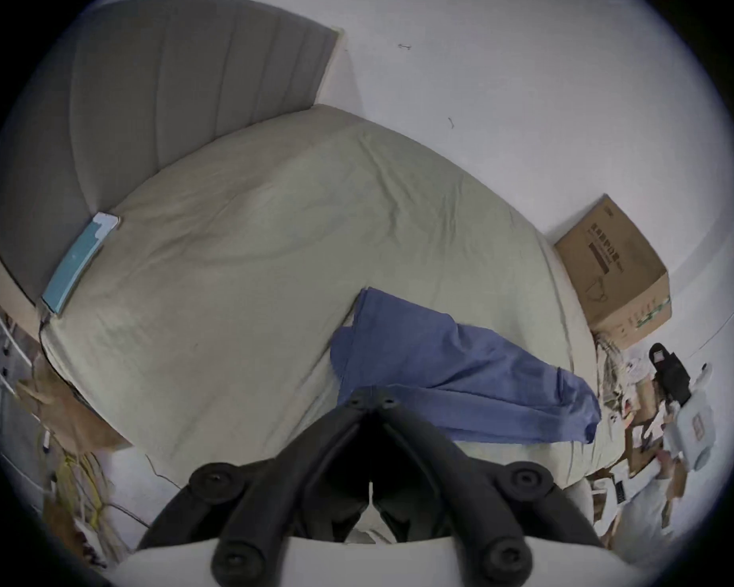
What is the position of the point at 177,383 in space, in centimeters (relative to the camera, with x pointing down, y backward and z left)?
(8.0, -14.6, 17.0)

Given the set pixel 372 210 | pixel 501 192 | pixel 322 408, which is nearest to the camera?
pixel 322 408

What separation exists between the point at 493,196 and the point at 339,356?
1023 mm

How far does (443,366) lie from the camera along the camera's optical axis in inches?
10.23

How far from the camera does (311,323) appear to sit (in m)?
0.234

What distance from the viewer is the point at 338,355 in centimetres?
22.4

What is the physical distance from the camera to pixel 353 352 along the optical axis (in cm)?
23.1

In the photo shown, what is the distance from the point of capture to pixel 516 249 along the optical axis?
24.16 inches

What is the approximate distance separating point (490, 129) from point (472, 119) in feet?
0.304

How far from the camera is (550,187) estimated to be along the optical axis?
82.4 cm

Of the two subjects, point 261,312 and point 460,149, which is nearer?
point 261,312

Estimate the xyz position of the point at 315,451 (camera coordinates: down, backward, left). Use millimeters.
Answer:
(50, -59, 16)

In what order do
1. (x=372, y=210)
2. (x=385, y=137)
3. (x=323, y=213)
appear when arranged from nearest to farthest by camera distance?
(x=323, y=213)
(x=372, y=210)
(x=385, y=137)

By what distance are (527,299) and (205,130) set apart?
2.741ft

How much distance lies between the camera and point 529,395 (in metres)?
0.288

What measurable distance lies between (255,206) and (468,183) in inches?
32.43

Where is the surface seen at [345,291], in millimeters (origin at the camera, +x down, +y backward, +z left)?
(-2, -273, 26)

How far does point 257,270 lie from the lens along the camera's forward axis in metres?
0.241

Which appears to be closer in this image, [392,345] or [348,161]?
[392,345]

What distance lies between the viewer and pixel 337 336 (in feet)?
0.775

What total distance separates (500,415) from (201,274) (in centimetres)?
41.4

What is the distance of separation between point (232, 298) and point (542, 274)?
0.850 meters

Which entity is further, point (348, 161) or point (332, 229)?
point (348, 161)
